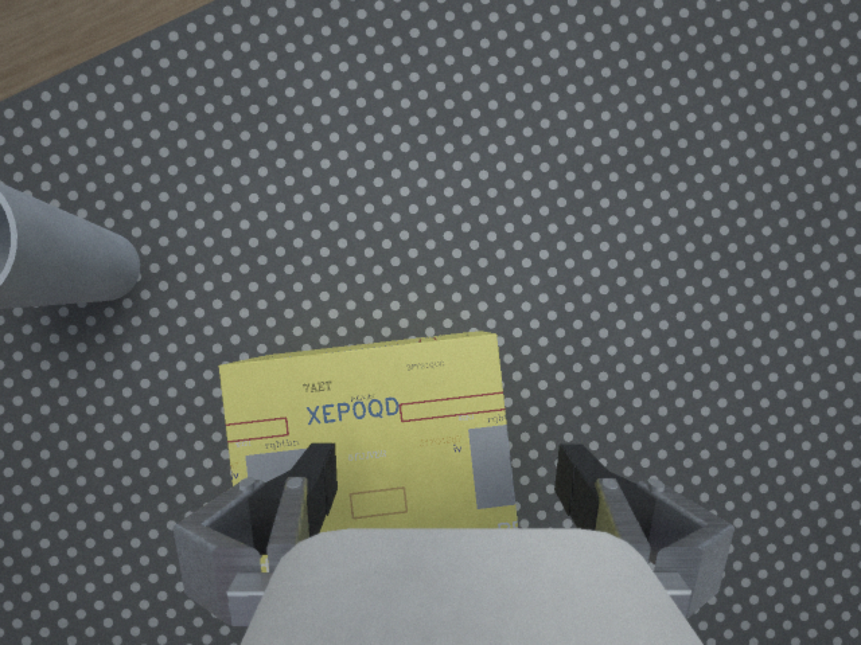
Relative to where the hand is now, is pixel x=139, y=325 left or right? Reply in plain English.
left
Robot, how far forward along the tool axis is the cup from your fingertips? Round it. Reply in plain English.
Roughly 3 in ahead of the tips.
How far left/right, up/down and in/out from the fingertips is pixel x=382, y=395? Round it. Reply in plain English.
Head 1 in left, 0 in up and 2 in forward.
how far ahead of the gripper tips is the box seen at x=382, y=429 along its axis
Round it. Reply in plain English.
Approx. 2 in.
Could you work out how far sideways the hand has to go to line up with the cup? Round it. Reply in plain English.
Something like 8 in left.
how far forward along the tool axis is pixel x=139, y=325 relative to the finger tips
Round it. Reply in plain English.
5 in more.
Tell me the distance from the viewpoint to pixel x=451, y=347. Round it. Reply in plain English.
Roughly 8 in from the viewpoint.
